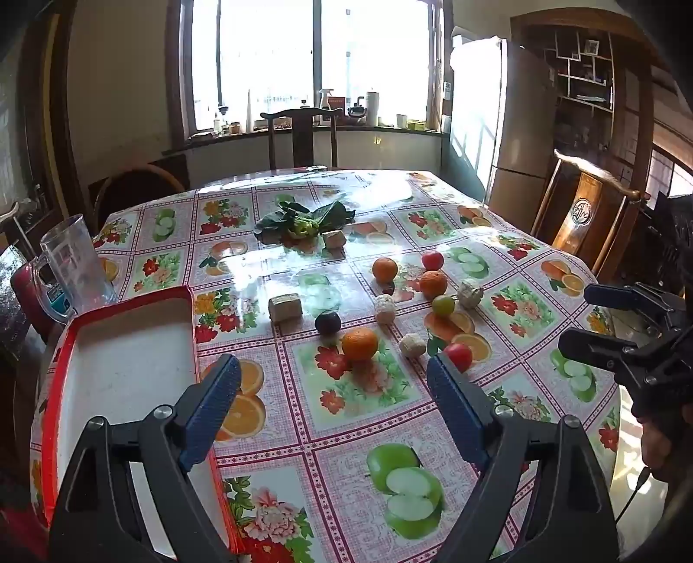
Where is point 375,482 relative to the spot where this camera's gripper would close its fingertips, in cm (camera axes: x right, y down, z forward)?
(3.3, 11.7, 3.0)

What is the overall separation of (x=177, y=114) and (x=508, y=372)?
1856 millimetres

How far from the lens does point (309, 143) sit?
1.38m

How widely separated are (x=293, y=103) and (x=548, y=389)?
181.6 cm

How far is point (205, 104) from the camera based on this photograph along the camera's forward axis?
1.31 meters

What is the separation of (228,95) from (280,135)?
49.6 centimetres

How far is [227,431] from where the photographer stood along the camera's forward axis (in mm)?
191

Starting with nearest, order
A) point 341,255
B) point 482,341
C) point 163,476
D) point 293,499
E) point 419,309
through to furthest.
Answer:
point 163,476 < point 293,499 < point 482,341 < point 419,309 < point 341,255

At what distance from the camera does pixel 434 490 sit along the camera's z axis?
149mm

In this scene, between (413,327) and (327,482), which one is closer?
(327,482)

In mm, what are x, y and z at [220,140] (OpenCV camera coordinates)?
(-679, -866, 1343)

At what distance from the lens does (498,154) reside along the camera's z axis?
115.7 centimetres

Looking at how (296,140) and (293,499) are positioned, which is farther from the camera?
(296,140)

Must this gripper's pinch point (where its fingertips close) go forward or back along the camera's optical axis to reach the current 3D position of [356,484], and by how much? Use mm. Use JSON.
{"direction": "forward", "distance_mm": 30}

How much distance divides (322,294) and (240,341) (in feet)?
0.39

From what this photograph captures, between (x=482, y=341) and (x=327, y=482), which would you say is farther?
(x=482, y=341)

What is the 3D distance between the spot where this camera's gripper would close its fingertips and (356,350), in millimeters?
118

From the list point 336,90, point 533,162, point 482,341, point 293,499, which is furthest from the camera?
point 336,90

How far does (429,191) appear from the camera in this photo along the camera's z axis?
57.7cm

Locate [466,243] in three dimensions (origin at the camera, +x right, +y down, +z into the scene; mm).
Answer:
(238, -73, 432)

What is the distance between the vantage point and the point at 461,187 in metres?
1.57

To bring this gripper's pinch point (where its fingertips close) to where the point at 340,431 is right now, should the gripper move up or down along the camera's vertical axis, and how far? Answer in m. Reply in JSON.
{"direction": "down", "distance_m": 0.088}

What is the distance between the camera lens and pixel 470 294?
30.0 cm

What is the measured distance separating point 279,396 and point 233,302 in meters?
0.15

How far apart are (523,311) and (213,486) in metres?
0.40

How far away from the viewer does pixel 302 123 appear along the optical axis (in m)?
1.32

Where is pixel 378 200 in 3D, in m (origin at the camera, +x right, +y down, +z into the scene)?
(0.095, -0.174, 0.534)
